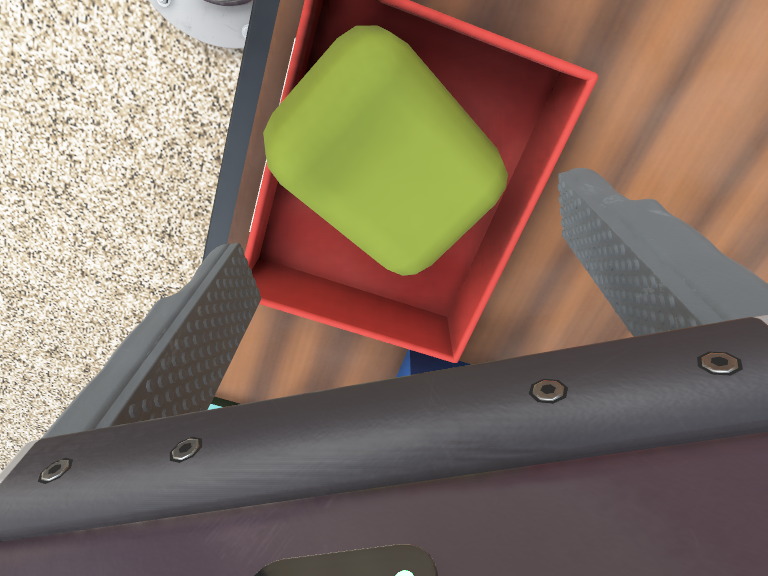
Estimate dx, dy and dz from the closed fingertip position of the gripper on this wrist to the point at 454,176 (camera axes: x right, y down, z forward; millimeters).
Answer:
(25, -31, 41)

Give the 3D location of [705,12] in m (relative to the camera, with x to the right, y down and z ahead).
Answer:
(0.156, -0.134, 0.255)

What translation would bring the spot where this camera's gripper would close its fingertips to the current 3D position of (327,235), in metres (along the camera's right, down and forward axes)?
(-0.039, -0.014, 0.124)

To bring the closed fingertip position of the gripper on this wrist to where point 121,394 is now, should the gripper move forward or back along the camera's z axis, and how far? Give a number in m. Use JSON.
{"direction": "back", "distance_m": 0.071}

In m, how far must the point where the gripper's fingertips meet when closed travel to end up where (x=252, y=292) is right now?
0.06

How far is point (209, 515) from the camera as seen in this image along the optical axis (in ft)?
0.20

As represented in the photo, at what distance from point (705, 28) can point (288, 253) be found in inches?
9.74

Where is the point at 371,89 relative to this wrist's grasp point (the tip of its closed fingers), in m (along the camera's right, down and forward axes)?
(-0.010, -0.059, 0.015)

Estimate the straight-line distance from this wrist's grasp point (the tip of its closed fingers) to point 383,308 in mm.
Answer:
132

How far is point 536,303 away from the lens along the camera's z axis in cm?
33.1

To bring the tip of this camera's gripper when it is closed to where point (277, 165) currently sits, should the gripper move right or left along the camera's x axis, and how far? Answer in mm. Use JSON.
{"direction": "left", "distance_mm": 49}

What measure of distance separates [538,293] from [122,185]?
1067 mm

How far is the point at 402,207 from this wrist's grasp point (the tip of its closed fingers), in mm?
47

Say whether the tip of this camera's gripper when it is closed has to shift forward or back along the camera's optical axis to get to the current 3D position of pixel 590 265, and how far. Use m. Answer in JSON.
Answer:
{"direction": "back", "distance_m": 0.034}

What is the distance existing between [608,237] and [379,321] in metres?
0.18

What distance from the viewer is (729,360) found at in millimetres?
64

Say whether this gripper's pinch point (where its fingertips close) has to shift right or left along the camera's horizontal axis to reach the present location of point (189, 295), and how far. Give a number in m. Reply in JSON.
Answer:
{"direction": "left", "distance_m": 0.062}

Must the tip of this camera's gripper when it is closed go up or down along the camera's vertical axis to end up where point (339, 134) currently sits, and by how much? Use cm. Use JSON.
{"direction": "up", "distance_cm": 4.3}

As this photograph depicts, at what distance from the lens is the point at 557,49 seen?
265 millimetres

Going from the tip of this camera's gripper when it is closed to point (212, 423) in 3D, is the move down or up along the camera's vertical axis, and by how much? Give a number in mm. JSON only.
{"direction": "down", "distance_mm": 37}
